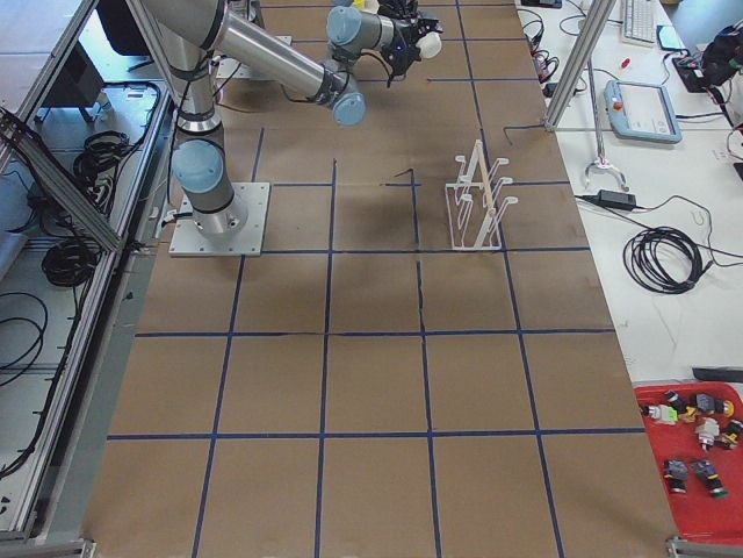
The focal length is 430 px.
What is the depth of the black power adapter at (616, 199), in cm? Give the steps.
Edges: (598, 196), (635, 202)
Actual span ~ 11.3 cm
Apparent span = sqrt((635 - 598)**2 + (202 - 196)**2) = 37 px
Depth = focal length * actual span / apparent span = 430 * 11.3 / 37 = 131.3 cm
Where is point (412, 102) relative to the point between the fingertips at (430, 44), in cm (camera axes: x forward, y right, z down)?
34.2, -1.3, 2.1
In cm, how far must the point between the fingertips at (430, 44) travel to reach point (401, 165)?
34.3
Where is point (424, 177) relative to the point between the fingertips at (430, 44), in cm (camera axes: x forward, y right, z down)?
16.2, 0.5, 32.0
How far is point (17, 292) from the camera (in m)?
1.866
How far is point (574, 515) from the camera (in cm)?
86.5
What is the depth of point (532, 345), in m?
1.043
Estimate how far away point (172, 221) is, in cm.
122.4
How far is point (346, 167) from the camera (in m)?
1.342
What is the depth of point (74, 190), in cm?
169.1
